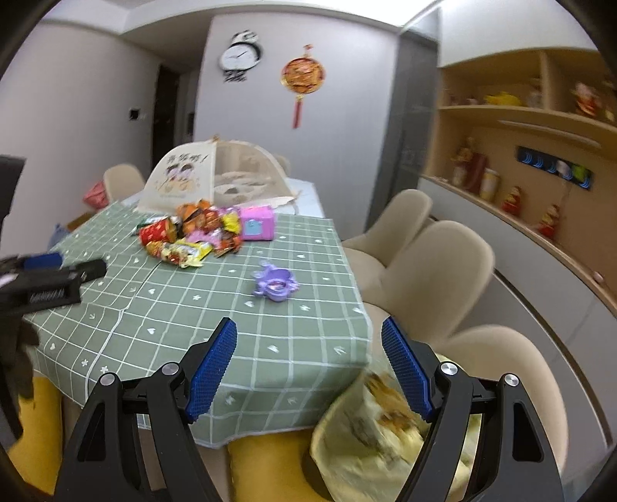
Query: Exceeds 4 cm in width: the pink box seen at x=257, y=223? Reply YES or NO.
Result: YES
Query: For this photo, is the purple wrapper seen at x=204, y=237 or the yellow-green trash bag seen at x=370, y=436 closer to the camera?
Result: the yellow-green trash bag
Query: Need to know the nearer one: the pink box seen at x=257, y=223 or the green checked tablecloth seen at x=154, y=309.
Result: the green checked tablecloth
